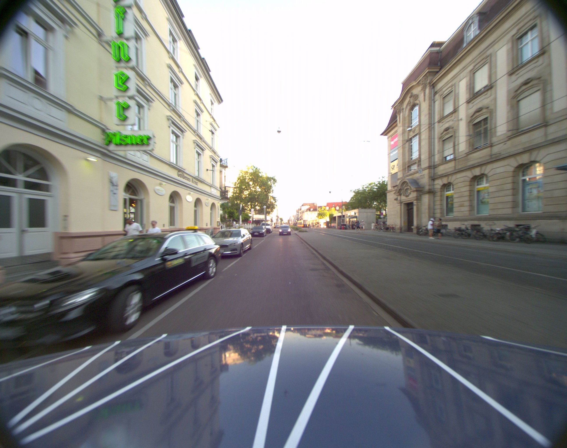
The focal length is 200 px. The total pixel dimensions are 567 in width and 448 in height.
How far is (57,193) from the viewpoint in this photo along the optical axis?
661cm

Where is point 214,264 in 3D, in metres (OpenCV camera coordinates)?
(-2.19, 1.21, 6.26)

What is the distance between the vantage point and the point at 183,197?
14405 millimetres

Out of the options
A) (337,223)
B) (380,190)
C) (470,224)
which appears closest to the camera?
(470,224)

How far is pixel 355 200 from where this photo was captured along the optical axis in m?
57.7

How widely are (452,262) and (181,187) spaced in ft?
52.0

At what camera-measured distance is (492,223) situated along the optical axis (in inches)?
623

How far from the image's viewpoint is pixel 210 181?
19.5m

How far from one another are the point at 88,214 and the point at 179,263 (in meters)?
5.77

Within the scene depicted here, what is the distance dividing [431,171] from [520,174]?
8.10 meters

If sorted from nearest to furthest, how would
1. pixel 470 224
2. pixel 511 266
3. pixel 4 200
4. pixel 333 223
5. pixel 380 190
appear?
pixel 4 200
pixel 511 266
pixel 470 224
pixel 380 190
pixel 333 223

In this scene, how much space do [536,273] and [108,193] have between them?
15428 millimetres

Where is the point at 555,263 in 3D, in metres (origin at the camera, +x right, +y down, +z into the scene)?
(10.11, 1.40, 7.42)

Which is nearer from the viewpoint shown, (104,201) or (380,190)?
(104,201)

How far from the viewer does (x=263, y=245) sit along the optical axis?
624 inches

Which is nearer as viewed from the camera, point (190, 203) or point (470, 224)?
point (190, 203)

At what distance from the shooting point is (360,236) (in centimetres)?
2324

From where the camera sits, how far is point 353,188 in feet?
198

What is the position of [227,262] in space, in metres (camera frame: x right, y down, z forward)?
(-2.64, 1.70, 9.24)

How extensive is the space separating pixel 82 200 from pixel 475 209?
2675 cm

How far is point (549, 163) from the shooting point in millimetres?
12603

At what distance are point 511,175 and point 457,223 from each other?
5.55 m

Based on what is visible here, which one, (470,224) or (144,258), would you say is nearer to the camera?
(144,258)
